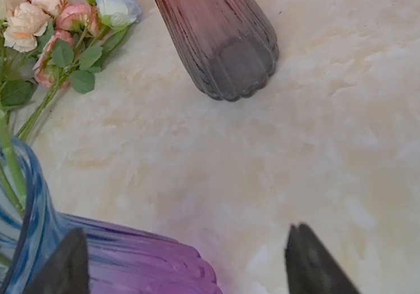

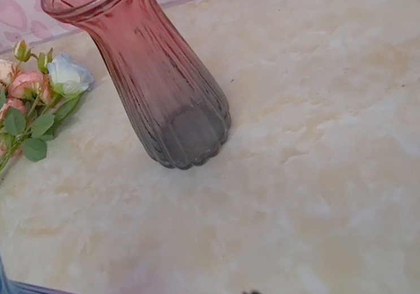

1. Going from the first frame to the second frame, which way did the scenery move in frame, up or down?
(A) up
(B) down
(B) down
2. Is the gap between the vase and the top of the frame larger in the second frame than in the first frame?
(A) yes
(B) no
(A) yes
